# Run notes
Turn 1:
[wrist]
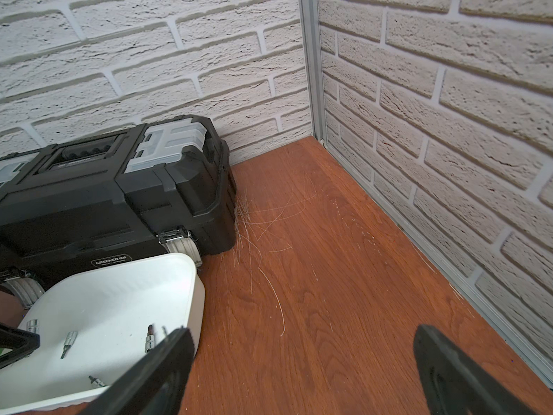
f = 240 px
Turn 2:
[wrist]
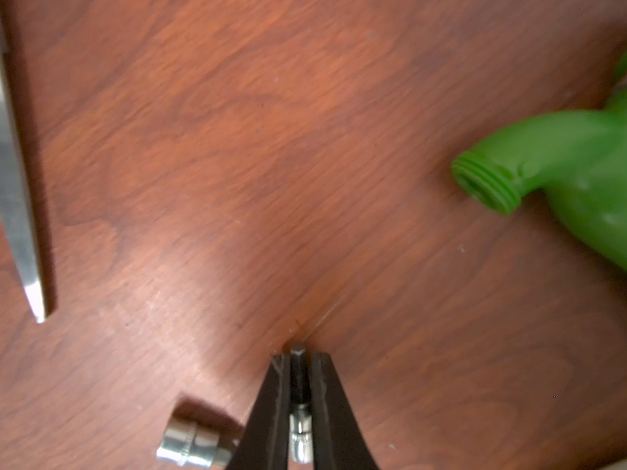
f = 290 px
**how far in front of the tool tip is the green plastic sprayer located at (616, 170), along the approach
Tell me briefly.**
1.0 centimetres.

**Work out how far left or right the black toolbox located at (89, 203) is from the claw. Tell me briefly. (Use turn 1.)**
Estimate: 29.3 centimetres left.

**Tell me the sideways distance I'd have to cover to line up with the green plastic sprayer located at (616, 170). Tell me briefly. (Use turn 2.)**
Just about 8.2 centimetres right.

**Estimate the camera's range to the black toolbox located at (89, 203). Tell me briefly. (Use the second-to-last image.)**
About 31.7 centimetres.

